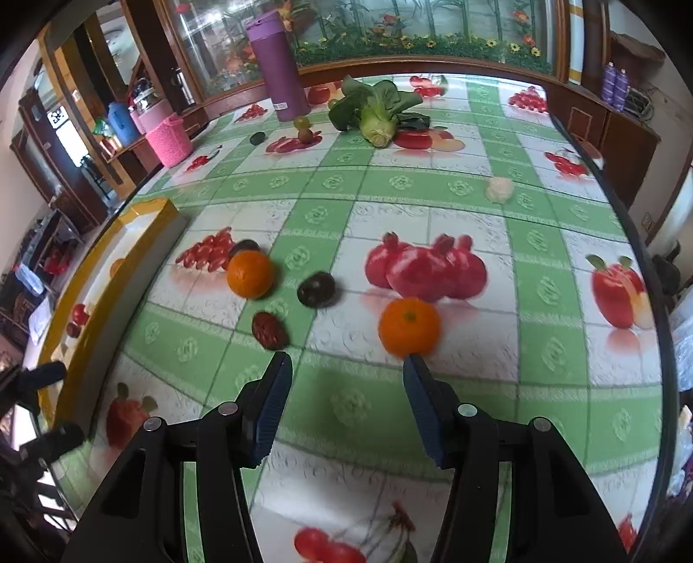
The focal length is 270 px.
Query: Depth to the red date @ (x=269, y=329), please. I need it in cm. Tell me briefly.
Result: In this image, the depth of the red date @ (x=269, y=329) is roughly 16.2 cm.
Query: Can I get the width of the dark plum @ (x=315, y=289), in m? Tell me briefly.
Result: From the image, the width of the dark plum @ (x=315, y=289) is estimated at 0.026 m.
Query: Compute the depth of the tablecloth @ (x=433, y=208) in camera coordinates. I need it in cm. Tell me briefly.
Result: From where the picture was taken, the tablecloth @ (x=433, y=208) is about 21.1 cm away.
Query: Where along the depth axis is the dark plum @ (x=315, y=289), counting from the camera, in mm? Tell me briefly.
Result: The dark plum @ (x=315, y=289) lies at roughly 164 mm from the camera.
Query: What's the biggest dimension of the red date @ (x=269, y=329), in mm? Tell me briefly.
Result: The longest measurement of the red date @ (x=269, y=329) is around 30 mm.
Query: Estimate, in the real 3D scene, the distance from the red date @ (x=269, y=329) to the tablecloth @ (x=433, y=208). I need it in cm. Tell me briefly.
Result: The 3D distance between the red date @ (x=269, y=329) and the tablecloth @ (x=433, y=208) comes to 16.2 cm.
